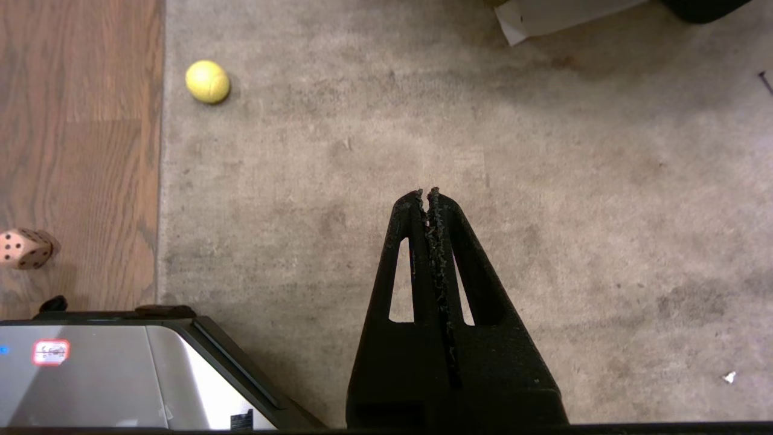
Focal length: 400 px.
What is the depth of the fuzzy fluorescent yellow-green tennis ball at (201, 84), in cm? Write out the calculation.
Actual span ≈ 6.2 cm
Edges: (189, 91), (225, 73)
Apparent span = √((225 - 189)² + (91 - 73)²) = 40 px
Distance from the camera = focal length × actual span / apparent span = 400 × 6.2 / 40 = 62.0 cm
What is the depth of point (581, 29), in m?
0.692
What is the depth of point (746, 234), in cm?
63.6
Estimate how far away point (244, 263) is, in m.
0.613
